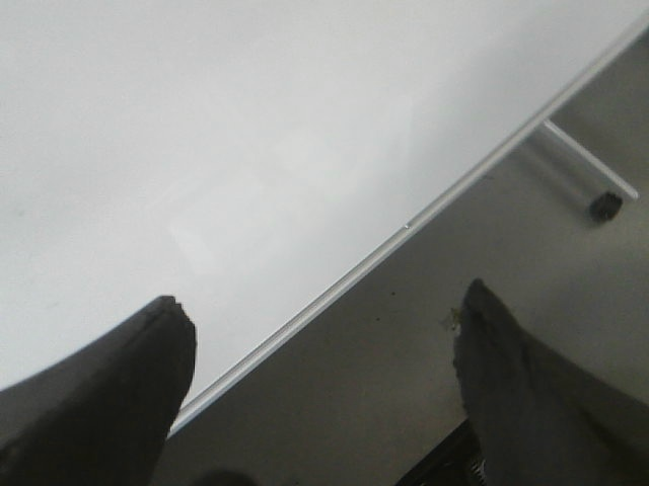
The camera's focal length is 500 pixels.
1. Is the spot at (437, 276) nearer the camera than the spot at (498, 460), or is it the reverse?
the spot at (498, 460)
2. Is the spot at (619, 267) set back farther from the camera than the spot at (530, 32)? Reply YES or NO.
YES
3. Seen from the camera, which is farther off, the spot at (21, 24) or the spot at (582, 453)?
the spot at (21, 24)
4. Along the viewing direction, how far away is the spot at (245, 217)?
38.0cm
